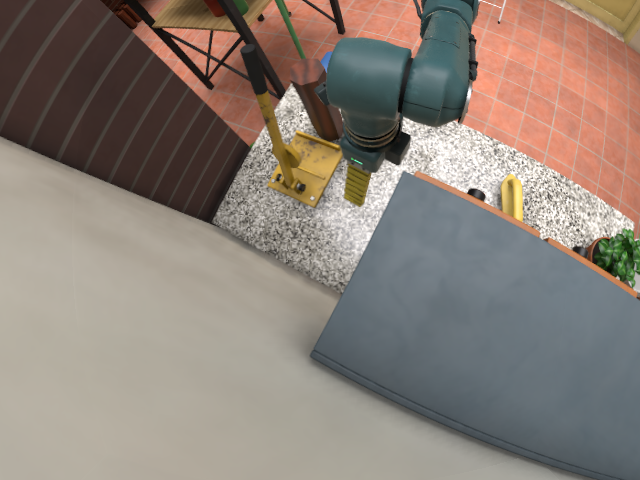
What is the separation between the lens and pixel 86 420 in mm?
63

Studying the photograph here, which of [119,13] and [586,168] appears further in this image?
[119,13]

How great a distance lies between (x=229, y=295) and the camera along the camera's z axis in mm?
290

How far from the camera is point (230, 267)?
17.12 inches

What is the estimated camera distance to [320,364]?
0.746 feet

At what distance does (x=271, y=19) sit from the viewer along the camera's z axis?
2047mm

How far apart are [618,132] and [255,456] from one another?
2.478m

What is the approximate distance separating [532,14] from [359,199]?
2.546 m

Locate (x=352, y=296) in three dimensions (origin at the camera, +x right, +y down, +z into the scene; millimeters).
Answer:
(24, 41, 226)

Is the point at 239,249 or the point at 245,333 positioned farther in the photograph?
the point at 239,249

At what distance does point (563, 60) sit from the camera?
4.876ft

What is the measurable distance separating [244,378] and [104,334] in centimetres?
7.3

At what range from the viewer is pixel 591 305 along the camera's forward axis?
18.0 centimetres

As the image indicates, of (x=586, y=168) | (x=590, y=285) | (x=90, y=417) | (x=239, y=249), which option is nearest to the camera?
(x=90, y=417)

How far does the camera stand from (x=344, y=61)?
0.234 metres

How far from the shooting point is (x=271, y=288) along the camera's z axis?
44.4 centimetres

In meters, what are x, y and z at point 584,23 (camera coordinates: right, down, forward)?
(2.138, -1.750, 1.468)

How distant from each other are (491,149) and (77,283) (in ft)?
3.030

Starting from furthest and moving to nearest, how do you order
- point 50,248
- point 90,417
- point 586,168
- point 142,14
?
point 586,168, point 142,14, point 50,248, point 90,417

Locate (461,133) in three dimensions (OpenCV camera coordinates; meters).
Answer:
(0.399, -0.301, 0.796)

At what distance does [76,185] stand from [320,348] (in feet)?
1.309

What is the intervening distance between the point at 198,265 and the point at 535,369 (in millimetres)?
344

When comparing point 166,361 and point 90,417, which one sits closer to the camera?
point 90,417
